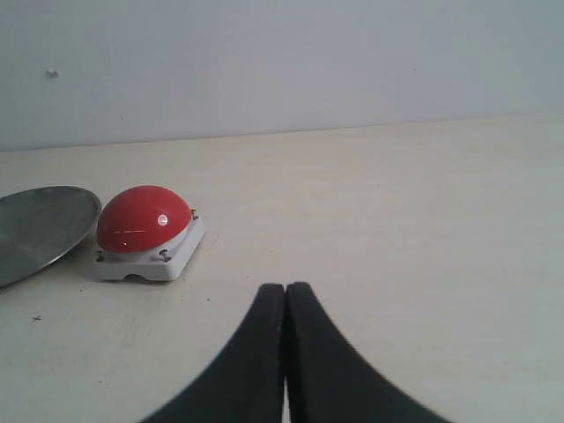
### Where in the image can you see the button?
143,219

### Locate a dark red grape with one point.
I can't spot any dark red grape.

